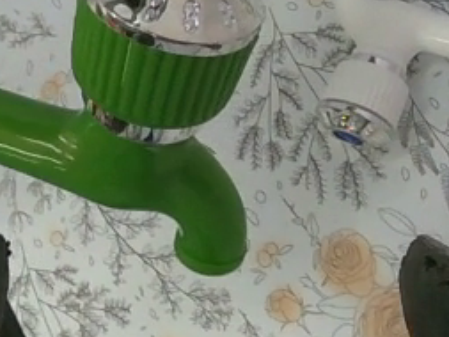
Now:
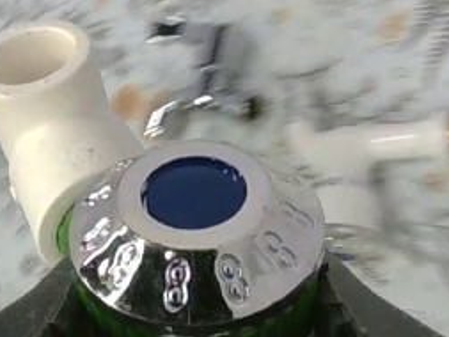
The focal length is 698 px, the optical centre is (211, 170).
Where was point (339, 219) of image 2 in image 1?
[362, 100]
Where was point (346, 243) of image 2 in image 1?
[360, 128]
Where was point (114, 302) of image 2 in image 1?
moved
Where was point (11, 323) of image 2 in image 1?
on the gripper
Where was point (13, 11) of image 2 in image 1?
out of view
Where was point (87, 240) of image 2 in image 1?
moved
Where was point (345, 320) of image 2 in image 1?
on the gripper
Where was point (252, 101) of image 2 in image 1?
out of view
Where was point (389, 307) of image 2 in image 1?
on the gripper
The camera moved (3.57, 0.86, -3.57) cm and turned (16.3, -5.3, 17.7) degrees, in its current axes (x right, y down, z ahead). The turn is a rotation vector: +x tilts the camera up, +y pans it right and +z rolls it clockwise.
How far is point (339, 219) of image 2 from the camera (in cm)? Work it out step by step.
Same point in image 1: (362, 100)
Lens distortion: small
Corrected for the turn = (362, 100) rotated by (-16.3, 5.3, -17.7) degrees = (433, 243)
Shift in x = 433 − 339 = 94 px
Pixels from centre = 433 − 211 = 222 px
Depth = (focal length × move right − pixels from centre × move ahead) / shift = (698 × 3.57 − 222 × (-3.57)) / 94 = (2491.86 − (-792.54)) / 94 = 3284.4 / 94 = 34.9 cm
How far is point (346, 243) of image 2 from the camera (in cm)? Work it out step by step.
Same point in image 1: (360, 128)
Lens distortion: small
Corrected for the turn = (360, 128) rotated by (-16.3, 5.3, -17.7) degrees = (442, 271)
Shift in x = 442 − 346 = 96 px
Pixels from centre = 442 − 211 = 231 px
Depth = (focal length × move right − pixels from centre × move ahead) / shift = (698 × 3.57 − 231 × (-3.57)) / 96 = (2491.86 − (-824.67)) / 96 = 3316.53 / 96 = 34.5 cm
